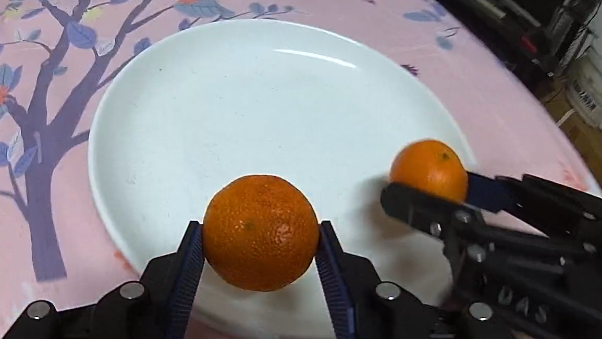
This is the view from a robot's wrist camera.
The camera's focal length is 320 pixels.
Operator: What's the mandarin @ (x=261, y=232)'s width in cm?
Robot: Approx. 4 centimetres
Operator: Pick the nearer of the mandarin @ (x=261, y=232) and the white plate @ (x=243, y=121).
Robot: The mandarin
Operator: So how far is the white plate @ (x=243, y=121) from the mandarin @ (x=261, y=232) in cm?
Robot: Approx. 13 centimetres
